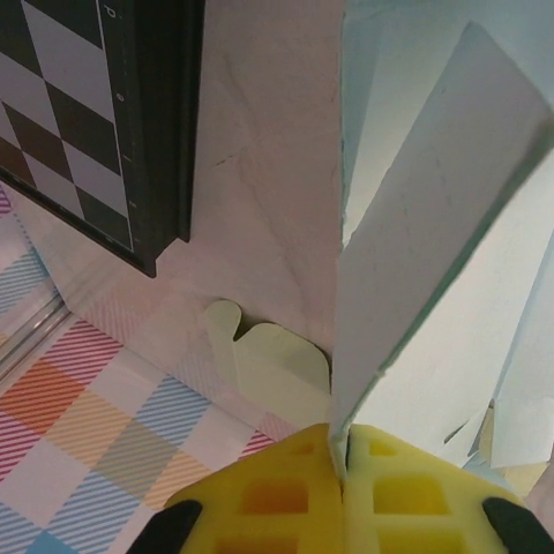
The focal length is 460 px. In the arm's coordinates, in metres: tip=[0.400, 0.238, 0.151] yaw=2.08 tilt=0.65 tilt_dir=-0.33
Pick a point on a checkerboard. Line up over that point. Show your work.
Checkerboard: at (42, 98)
Going straight down, the gripper lands at: (514, 125)
Offset right in the image ≈ -0.221 m
Offset up in the image ≈ -0.020 m, ignoring height (the point only appears above the landing spot because of the viewpoint)
Image right, in the arm's axes = (cos(yaw), sin(yaw)) = (cos(2.08), sin(2.08)) = (-0.487, 0.873)
Image up, in the arm's axes = (-sin(yaw), cos(yaw)) = (-0.873, -0.487)
Move = offset right × image right + offset up × image up = -0.221 × (-0.487, 0.873) + (-0.020) × (-0.873, -0.487) = (0.125, -0.183) m
Target = tip + move = (0.400, 0.238) + (0.125, -0.183) = (0.525, 0.055) m
Distance to move = √(0.125² + (-0.183)²) = 0.222 m
Lined up to begin with (within 0.02 m)? 0.222 ≥ 0.02, so no
